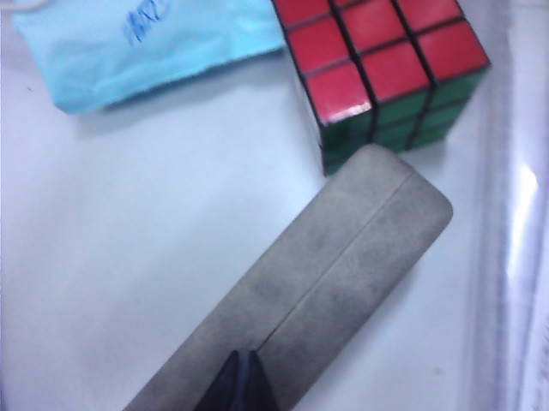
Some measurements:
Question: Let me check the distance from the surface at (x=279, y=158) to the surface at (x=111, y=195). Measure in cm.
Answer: 9

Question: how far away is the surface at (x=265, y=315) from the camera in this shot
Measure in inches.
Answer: 4

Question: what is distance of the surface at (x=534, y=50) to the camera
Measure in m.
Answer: 0.17

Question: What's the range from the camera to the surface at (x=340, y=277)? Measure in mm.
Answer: 97

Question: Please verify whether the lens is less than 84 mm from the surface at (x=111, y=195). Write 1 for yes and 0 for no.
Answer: 0

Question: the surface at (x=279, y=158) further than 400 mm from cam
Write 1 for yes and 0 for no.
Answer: 0

